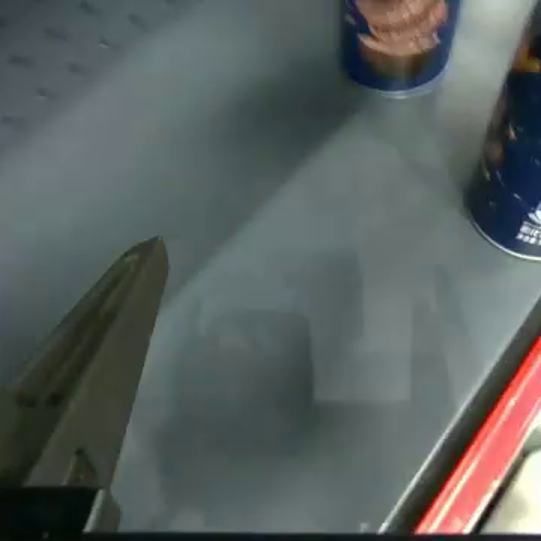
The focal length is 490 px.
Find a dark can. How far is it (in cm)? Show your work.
Position in the image: (395, 30)
Endpoints: (341, 48), (450, 48)
Size in the image = 450 - 341 = 109 px
Real size ≈ 5.9 cm
Depth = focal length · real size / size in the image = 490 · 5.9 / 109 = 26.5 cm
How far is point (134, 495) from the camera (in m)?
0.202
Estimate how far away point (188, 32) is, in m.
0.330
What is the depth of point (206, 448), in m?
0.208
